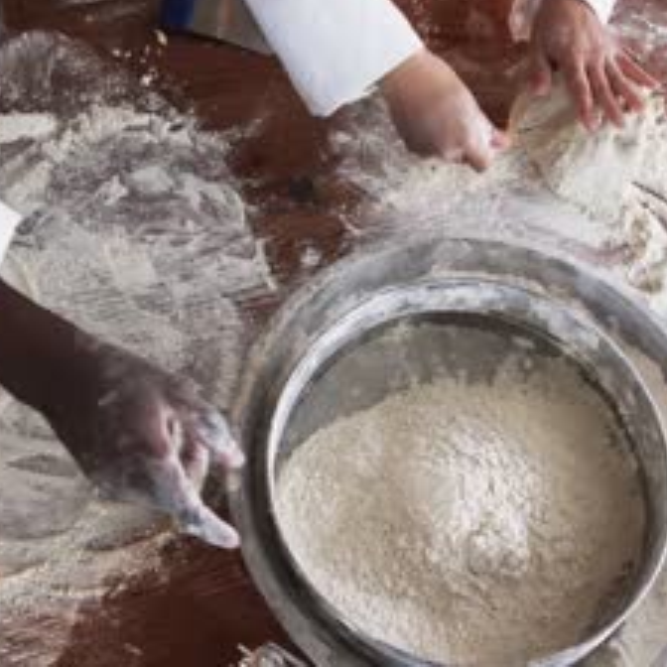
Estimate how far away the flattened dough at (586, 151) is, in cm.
117.4
